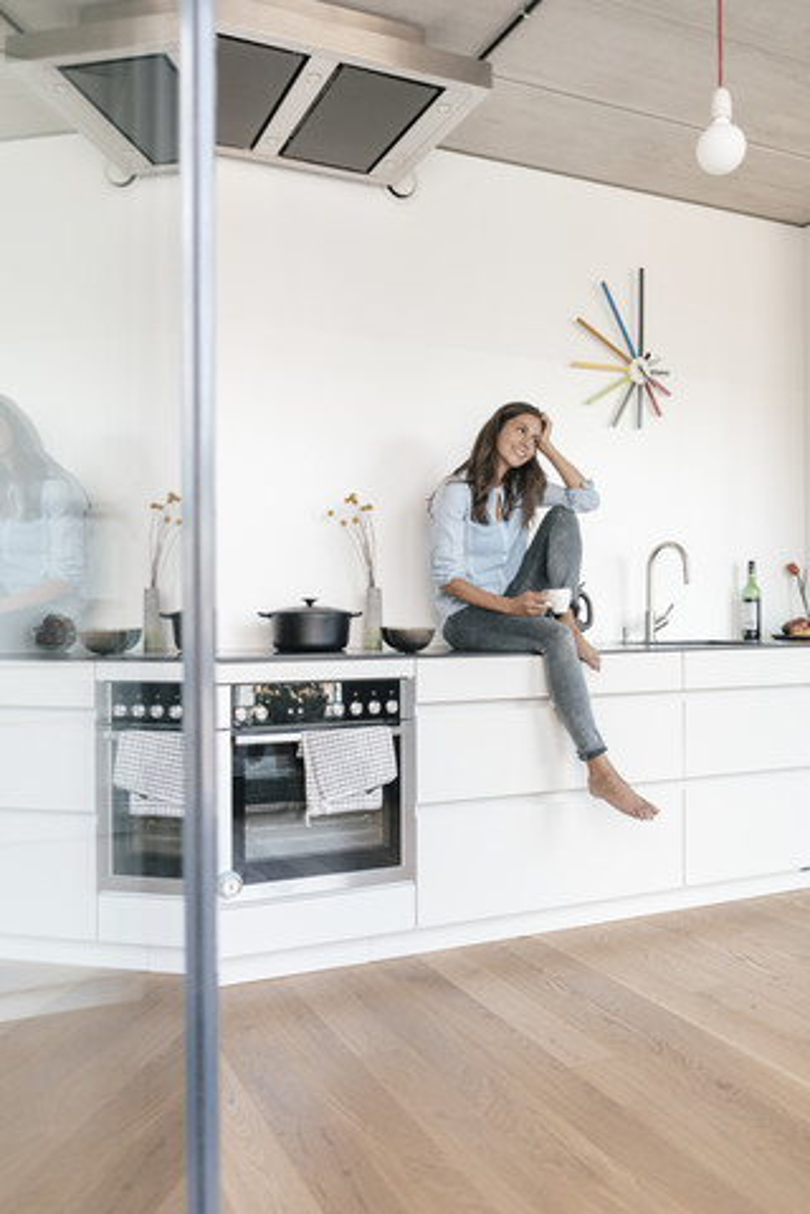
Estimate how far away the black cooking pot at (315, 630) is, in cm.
273.0
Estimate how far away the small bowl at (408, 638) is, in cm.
282.8
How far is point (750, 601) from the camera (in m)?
3.83
